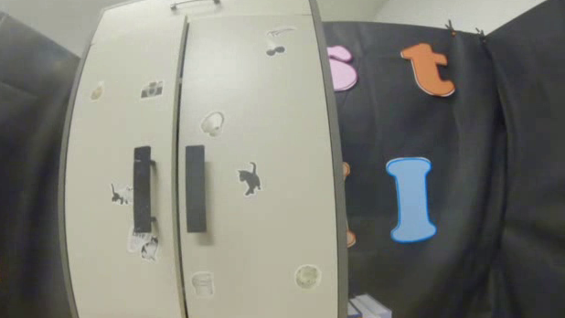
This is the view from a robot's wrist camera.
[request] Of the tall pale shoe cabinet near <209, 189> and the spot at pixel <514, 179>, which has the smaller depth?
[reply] tall pale shoe cabinet near <209, 189>
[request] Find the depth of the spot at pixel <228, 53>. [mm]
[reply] 529
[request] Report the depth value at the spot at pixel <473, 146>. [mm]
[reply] 929
